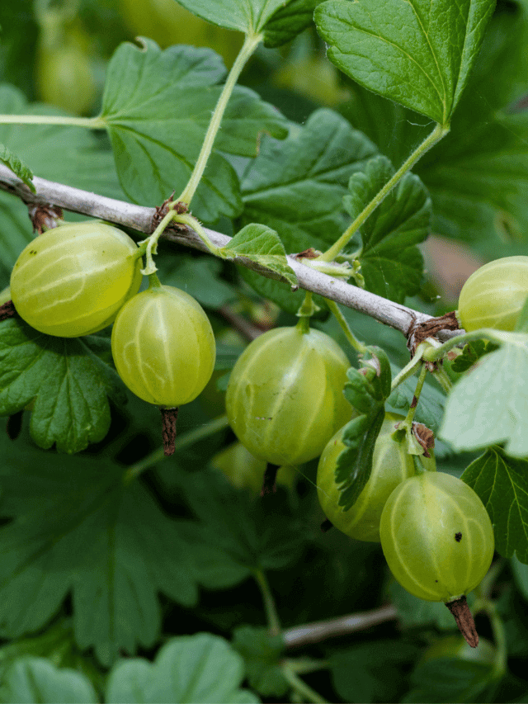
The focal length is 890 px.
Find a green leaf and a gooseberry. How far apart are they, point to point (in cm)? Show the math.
Green leaf: at (302, 191), depth ≈ 16.8 cm
Gooseberry: at (288, 394), depth ≈ 12.4 cm
Difference in the image plane ≈ 3.6 cm
Depth difference = 16.8 − 12.4 = 4.4 cm
Distance = √(difference in the image plane² + depth difference²) = √(3.6² + 4.4²) = 5.7 cm
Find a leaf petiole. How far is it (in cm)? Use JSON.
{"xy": [384, 193], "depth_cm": 13.0}
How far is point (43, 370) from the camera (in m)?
0.133
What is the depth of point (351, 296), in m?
0.125
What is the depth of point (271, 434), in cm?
12.4
